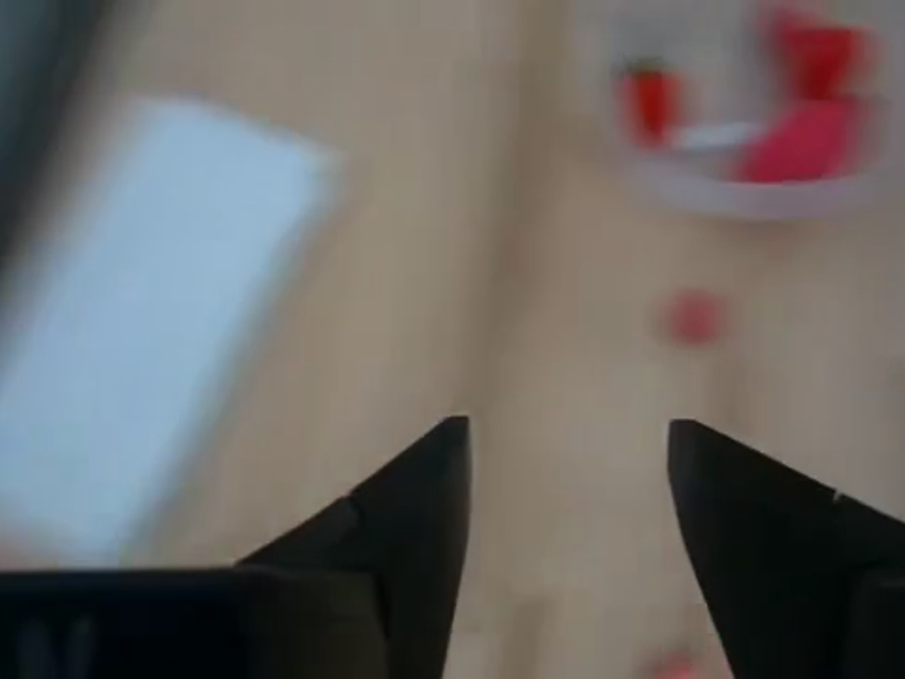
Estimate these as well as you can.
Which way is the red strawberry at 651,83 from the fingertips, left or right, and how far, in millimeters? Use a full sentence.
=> Measured left/right from the fingertips, the red strawberry at 651,83 sits 70 mm to the right.
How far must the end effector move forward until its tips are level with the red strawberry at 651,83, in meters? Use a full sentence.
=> In the gripper's forward direction, the gap from the tips to the red strawberry at 651,83 measures 0.299 m.
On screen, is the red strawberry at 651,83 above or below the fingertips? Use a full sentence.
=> In the picture, the red strawberry at 651,83 is above the fingertips.
